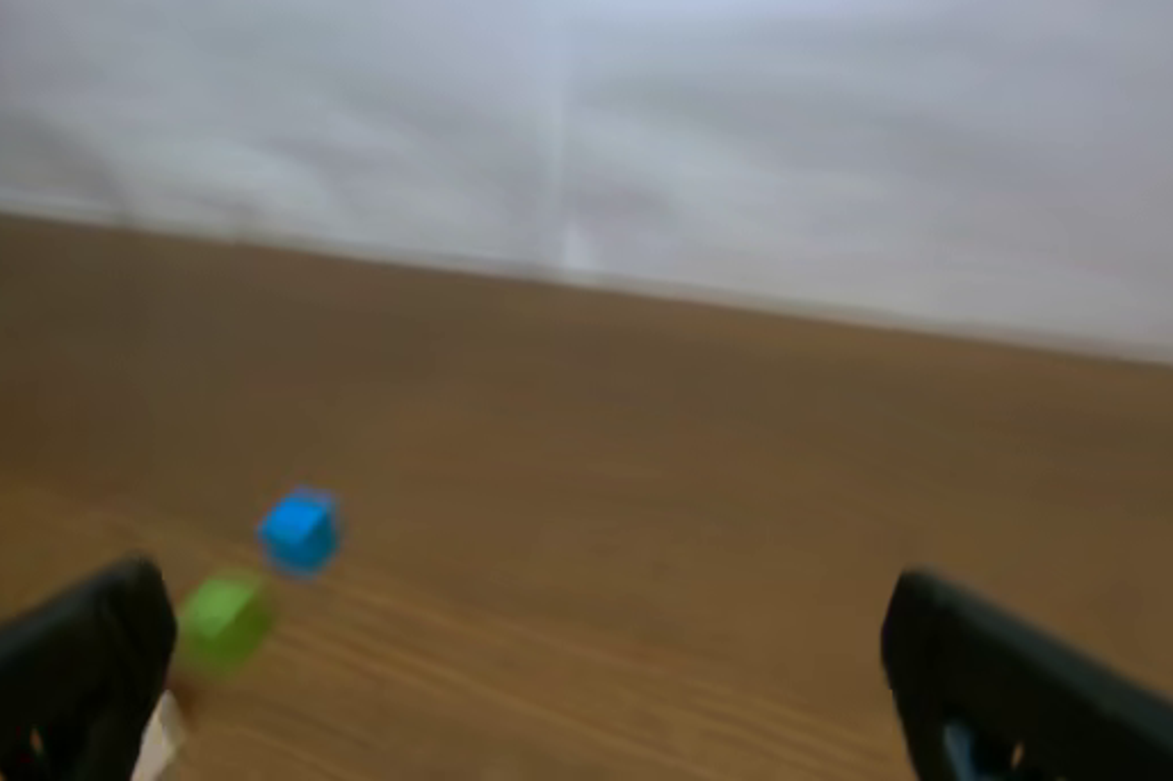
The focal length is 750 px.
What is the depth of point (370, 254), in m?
0.75
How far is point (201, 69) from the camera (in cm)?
71.3
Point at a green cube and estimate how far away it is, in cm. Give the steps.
Location: (224, 620)
Endpoints: (224, 576), (224, 672)
Span in the image = 672 - 576 = 96 px
True span ≈ 4.3 cm
Distance from the camera = focal length * true span / span in the image = 750 * 4.3 / 96 = 33.6 cm
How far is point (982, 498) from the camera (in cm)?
42.3
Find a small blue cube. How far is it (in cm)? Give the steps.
Location: (295, 530)
Endpoints: (297, 489), (297, 574)
Span in the image = 574 - 489 = 85 px
True span ≈ 4.4 cm
Distance from the camera = focal length * true span / span in the image = 750 * 4.4 / 85 = 38.8 cm
